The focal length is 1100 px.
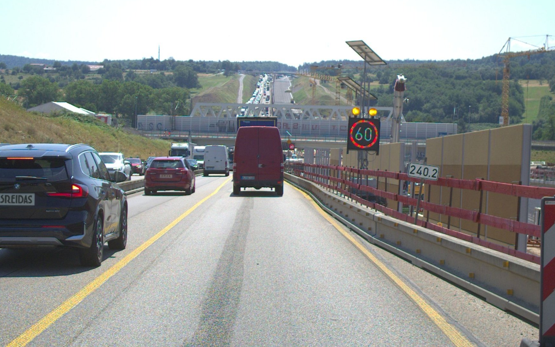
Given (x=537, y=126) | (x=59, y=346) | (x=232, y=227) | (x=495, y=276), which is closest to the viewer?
(x=59, y=346)

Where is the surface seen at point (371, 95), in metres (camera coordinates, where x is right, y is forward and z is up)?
(3.99, 46.95, 3.30)

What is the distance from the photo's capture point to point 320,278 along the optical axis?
13.6 meters

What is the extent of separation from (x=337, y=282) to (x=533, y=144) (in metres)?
21.7

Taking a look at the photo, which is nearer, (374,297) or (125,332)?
(125,332)

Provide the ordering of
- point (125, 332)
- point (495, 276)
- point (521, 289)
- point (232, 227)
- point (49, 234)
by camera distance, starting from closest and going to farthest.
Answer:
point (125, 332) < point (521, 289) < point (495, 276) < point (49, 234) < point (232, 227)

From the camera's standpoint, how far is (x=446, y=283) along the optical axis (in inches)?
518

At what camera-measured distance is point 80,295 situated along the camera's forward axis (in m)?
11.6

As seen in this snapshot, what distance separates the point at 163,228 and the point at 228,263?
7.06m

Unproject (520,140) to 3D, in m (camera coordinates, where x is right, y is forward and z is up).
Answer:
(7.79, 35.32, 1.04)

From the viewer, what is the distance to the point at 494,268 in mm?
11789

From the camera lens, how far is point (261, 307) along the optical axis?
10.9m

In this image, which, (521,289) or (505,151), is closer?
(521,289)

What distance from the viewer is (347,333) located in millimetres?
9404

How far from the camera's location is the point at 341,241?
774 inches

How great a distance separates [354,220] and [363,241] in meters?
4.35

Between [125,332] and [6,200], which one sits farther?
[6,200]

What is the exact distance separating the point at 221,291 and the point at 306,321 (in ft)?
7.87

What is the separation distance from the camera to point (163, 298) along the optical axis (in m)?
11.6

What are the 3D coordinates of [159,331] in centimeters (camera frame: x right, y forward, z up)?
(-103, 954, -136)

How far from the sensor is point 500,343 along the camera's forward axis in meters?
8.95

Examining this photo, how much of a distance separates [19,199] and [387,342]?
19.2ft

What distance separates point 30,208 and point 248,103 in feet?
188
